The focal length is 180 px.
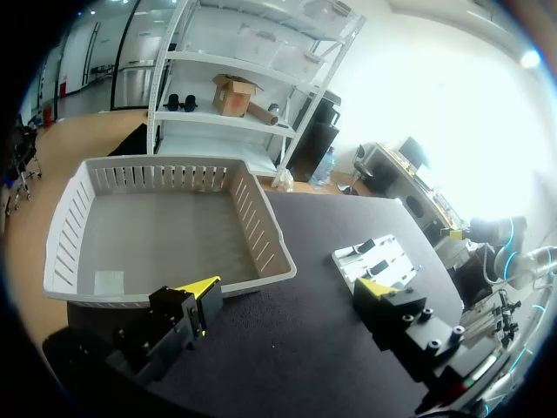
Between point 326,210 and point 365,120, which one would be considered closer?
point 326,210

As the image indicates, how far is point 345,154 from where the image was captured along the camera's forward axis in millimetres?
2409

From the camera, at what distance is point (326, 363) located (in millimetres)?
201

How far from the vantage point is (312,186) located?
6.793 feet

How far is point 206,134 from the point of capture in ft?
5.195

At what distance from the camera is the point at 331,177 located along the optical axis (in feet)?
8.176

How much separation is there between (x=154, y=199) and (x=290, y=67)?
4.030 feet

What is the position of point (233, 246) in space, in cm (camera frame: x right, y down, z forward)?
(-8.8, 5.5, 29.2)

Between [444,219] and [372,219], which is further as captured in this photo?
[444,219]

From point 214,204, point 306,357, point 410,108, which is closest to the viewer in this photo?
point 306,357

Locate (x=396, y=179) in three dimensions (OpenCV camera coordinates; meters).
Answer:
(1.644, -0.496, 2.366)

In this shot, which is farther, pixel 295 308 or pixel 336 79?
pixel 336 79

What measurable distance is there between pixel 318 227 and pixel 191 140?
5.319ft

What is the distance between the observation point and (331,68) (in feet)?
3.254

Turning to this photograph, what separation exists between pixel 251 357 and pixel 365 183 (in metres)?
3.044

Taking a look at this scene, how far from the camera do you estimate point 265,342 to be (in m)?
0.200

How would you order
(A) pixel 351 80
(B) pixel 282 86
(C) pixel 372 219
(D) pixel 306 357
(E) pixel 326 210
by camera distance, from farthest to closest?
(A) pixel 351 80 > (B) pixel 282 86 > (C) pixel 372 219 > (E) pixel 326 210 > (D) pixel 306 357

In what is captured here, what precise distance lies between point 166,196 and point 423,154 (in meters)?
2.926

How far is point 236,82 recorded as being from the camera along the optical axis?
0.918 metres

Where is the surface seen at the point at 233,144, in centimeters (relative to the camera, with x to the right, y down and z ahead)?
(-54.2, -70.1, 172.4)

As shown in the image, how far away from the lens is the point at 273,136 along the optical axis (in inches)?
70.41

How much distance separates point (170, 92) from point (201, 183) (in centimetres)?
144.2

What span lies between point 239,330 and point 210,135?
1827 mm
